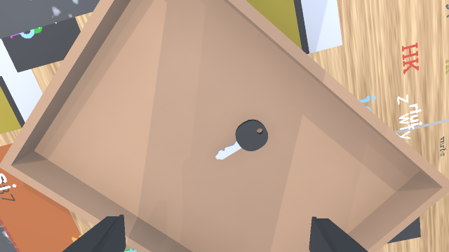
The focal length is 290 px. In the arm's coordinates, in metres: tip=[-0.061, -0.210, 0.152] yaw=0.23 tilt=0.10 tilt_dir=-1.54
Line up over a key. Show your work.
Key: pixel (246, 138)
Spot straight below the gripper: (222, 139)
Gap right in the image ≈ 0.017 m
Gap up in the image ≈ 0.001 m
Image right, in the arm's axes = (cos(yaw), sin(yaw)) = (cos(0.23), sin(0.23)) = (0.974, 0.228)
Image up, in the arm's axes = (-sin(yaw), cos(yaw)) = (-0.228, 0.974)
Move = gap right · image right + gap up · image up = 0.017 · (0.974, 0.228) + 0.001 · (-0.228, 0.974) = (0.016, 0.005) m
Target = tip + move = (-0.061, -0.210) + (0.016, 0.005) = (-0.045, -0.205) m
Distance to move = √(0.016² + 0.005²) = 0.017 m
Lined up before moving (within 0.02 m)? 0.017 < 0.02, so yes
